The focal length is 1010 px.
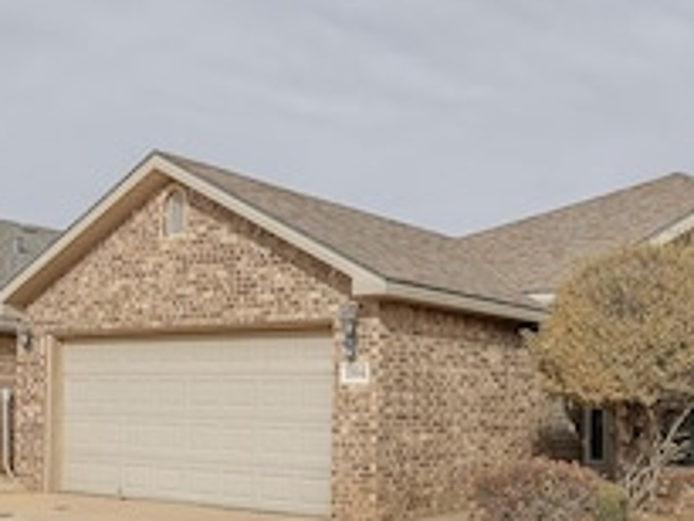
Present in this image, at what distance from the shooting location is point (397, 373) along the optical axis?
1334 centimetres

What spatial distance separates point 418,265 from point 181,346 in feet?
13.2

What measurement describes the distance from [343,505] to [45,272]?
699cm

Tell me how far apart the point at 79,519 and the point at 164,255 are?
167 inches

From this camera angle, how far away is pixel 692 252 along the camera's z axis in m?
12.7

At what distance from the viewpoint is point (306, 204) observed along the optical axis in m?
15.8

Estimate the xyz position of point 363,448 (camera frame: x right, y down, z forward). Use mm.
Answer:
(237, 2477, 13118)

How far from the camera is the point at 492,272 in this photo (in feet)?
56.5

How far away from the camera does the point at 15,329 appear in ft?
64.5

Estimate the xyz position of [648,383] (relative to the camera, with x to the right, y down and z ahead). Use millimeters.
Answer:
(3770, 1547, 12338)

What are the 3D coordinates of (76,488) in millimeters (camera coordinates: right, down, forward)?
(-4468, 3823, 16844)

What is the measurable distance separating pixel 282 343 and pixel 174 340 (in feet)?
7.21

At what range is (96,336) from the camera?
16.8 m

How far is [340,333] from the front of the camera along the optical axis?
13.4 meters

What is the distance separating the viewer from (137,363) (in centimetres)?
1634

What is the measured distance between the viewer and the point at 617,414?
13.3 m
